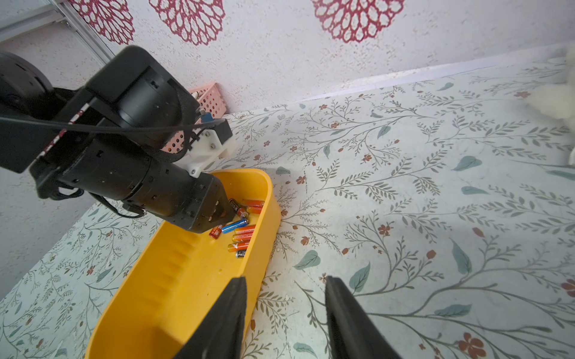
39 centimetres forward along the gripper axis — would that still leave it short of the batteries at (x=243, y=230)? Nope.
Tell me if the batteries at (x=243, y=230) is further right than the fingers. Nope.
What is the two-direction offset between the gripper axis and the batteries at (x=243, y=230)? Left: 6.4 centimetres; down: 11.4 centimetres.
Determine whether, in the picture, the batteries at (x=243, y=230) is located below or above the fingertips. Above.
